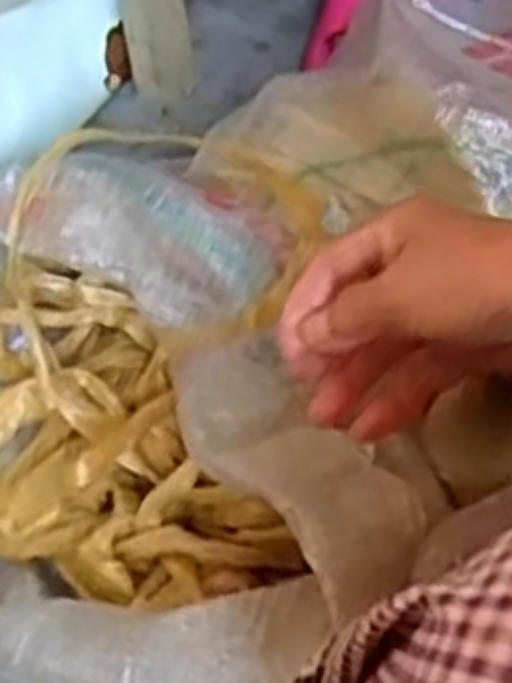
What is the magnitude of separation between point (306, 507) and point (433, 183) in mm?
229

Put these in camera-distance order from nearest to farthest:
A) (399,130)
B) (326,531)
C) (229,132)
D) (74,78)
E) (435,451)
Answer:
(326,531) < (435,451) < (399,130) < (229,132) < (74,78)

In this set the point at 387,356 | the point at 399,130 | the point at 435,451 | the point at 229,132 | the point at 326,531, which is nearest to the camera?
the point at 387,356

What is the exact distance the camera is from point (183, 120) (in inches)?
34.81

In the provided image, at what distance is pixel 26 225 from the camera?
70.7 cm

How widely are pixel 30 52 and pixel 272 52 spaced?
19.7cm

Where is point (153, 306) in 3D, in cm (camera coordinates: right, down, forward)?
(-5.6, -2.0, 65.8)

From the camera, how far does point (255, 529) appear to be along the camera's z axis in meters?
0.642

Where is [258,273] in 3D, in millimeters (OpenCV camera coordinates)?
(2, -39, 663)

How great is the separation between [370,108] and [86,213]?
0.586 ft

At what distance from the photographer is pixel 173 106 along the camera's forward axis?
2.873ft

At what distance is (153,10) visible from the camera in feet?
2.632

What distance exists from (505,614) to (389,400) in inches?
8.99

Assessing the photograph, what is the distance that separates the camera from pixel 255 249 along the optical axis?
2.185ft

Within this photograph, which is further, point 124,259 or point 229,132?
point 229,132

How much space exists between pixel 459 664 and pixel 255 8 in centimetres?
76.7

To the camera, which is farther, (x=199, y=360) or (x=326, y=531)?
(x=199, y=360)

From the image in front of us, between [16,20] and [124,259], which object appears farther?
[16,20]

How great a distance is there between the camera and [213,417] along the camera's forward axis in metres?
0.602

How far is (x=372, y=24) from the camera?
67.1cm

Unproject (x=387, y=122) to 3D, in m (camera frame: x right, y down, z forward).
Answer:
(0.077, -0.128, 0.673)

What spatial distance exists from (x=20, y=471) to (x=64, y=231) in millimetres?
140

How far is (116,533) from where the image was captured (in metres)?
0.647
